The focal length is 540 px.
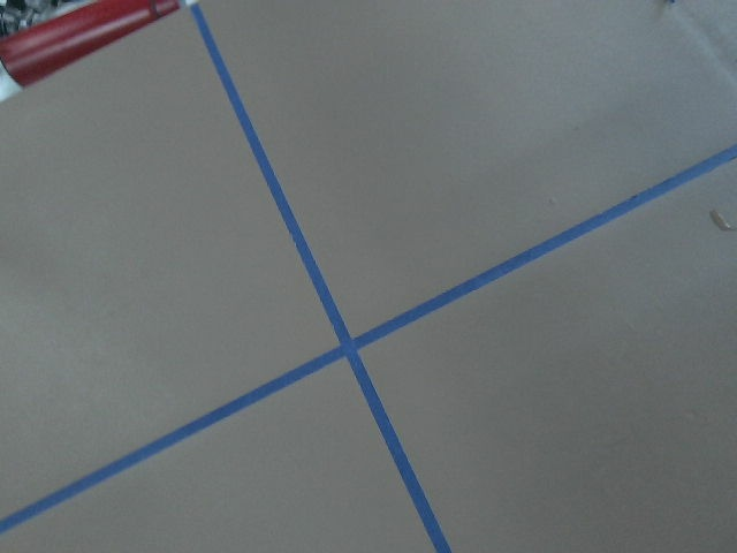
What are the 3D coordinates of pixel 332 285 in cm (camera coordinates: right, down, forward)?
(-3.1, 0.5, 45.3)

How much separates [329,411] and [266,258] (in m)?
0.143

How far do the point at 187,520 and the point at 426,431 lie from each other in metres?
0.197

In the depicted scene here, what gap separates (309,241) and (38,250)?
257 millimetres

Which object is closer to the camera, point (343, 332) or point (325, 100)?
point (343, 332)

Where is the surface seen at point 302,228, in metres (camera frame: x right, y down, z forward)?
(-0.059, -0.045, 0.471)

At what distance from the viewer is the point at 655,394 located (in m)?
0.397

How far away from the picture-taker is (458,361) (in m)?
0.422

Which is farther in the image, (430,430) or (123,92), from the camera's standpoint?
(123,92)

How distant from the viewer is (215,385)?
0.440 meters

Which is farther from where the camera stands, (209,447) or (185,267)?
(185,267)

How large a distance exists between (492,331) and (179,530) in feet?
0.945

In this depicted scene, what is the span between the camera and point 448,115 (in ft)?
1.591

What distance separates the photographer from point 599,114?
467mm

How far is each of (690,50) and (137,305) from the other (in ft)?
1.765

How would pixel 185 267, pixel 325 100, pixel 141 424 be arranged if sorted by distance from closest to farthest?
pixel 141 424 → pixel 185 267 → pixel 325 100

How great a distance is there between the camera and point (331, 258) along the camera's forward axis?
0.460 metres

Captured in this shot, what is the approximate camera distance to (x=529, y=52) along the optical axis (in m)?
0.493

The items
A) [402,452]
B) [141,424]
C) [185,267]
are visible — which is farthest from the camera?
[185,267]

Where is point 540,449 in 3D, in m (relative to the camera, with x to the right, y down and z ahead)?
(0.127, 0.126, 0.397)

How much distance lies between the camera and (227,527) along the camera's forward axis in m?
0.408

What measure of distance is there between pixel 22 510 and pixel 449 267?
1.312 ft

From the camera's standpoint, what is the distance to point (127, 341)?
46.1cm
